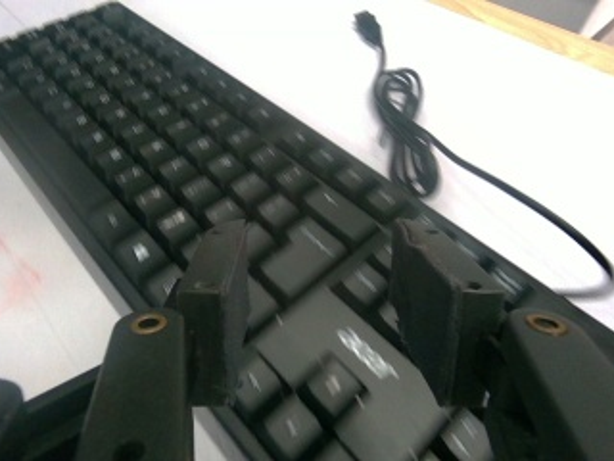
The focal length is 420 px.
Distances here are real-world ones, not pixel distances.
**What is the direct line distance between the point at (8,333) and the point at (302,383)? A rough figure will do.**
12 centimetres.

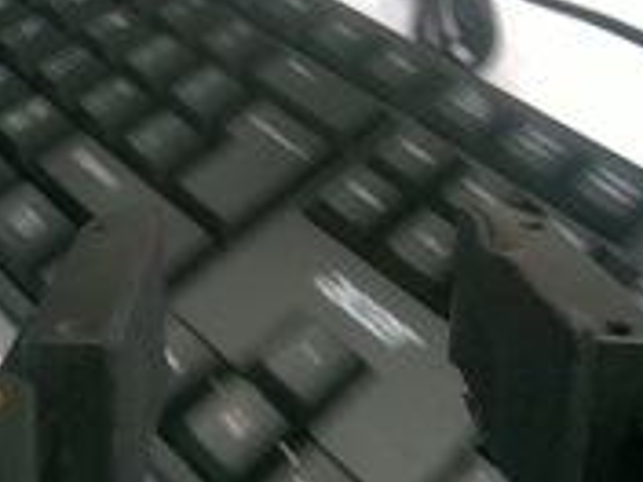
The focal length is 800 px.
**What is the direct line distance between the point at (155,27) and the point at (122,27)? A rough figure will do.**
1 centimetre.

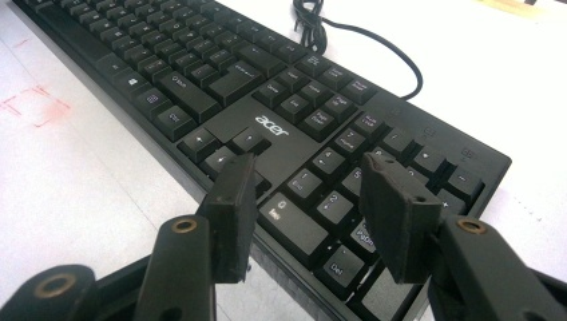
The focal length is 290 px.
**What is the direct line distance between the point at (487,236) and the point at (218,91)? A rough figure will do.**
16 centimetres.

